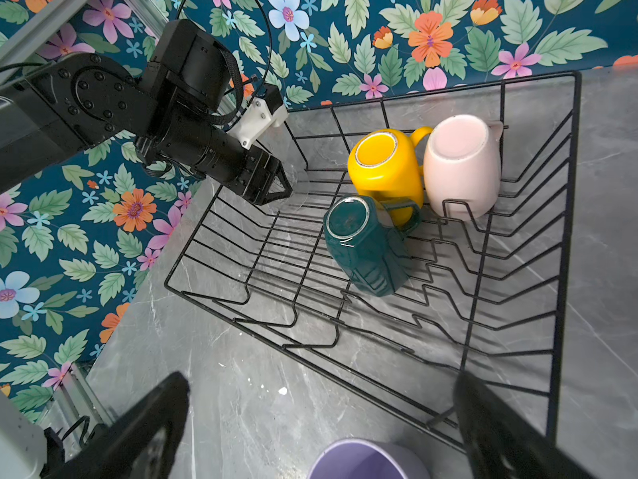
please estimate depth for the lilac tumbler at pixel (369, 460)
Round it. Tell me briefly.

Maybe 0.25 m.

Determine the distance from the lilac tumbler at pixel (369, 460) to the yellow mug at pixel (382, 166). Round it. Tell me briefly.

My estimate is 0.27 m.

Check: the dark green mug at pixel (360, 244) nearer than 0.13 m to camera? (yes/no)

No.

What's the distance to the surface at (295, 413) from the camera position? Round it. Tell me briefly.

That's 0.35 m.

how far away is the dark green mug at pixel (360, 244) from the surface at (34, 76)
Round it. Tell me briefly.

Roughly 0.29 m in a straight line.

